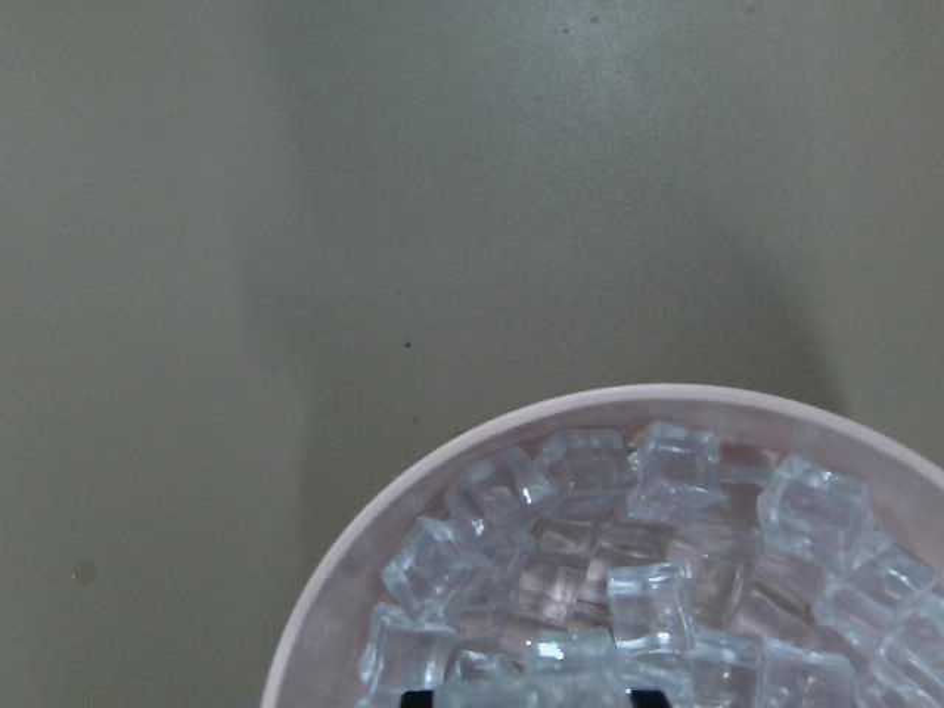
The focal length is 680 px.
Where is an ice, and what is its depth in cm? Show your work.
Position in the image: (814, 509)
Endpoints: (798, 553), (831, 472)
Span in the image = sqrt((831 - 798)^2 + (553 - 472)^2) = 87 px
Real span: about 2.6 cm
Distance = focal length * real span / span in the image = 680 * 2.6 / 87 = 20.3 cm
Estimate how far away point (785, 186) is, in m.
0.25
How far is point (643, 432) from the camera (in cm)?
19.5
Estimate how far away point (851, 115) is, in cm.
24.4
